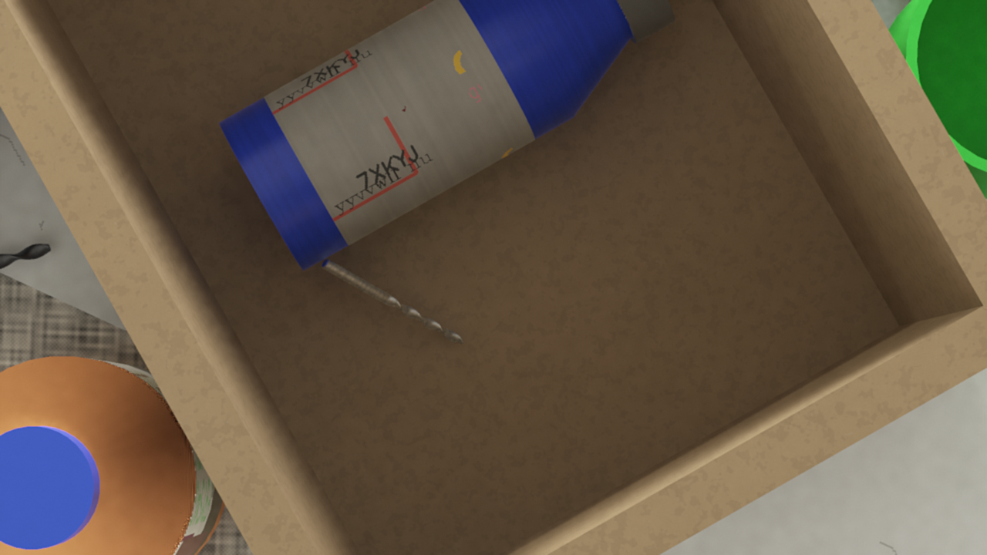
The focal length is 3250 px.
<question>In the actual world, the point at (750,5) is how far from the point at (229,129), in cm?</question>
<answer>15.3</answer>
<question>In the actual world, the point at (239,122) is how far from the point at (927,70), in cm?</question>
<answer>20.6</answer>
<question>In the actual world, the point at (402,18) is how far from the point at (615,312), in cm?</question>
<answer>10.9</answer>
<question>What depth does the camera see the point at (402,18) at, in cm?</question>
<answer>94.2</answer>
